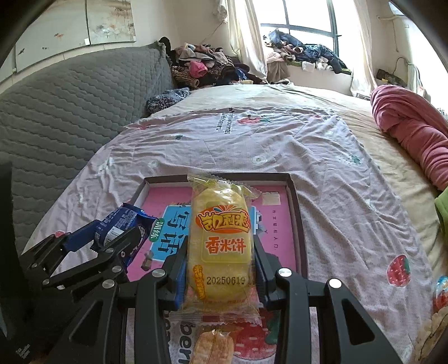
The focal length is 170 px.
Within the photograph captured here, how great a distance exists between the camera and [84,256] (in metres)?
0.25

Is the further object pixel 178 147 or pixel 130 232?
pixel 178 147

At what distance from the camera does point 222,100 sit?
875 mm

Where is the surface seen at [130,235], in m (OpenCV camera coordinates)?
(-0.086, 0.037, 0.141)

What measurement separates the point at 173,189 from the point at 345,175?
1.238ft

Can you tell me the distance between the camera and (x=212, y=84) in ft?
4.50

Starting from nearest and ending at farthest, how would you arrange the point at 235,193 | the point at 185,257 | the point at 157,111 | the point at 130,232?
the point at 185,257 < the point at 235,193 < the point at 130,232 < the point at 157,111

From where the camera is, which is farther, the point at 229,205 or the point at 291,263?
the point at 291,263

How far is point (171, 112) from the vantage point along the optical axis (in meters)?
0.83

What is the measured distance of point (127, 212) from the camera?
0.543ft

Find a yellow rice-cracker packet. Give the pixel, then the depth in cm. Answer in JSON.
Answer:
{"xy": [220, 241], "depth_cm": 9.5}

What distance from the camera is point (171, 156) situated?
17.25 inches

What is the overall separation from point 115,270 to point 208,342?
13.5 cm

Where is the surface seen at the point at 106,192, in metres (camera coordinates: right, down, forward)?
(-0.312, -0.011, 0.385)

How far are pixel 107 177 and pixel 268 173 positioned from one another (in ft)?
1.46

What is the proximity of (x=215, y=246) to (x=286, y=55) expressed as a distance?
8.697 feet

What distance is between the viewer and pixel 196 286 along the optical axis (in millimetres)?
80

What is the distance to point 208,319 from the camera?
3.22 inches
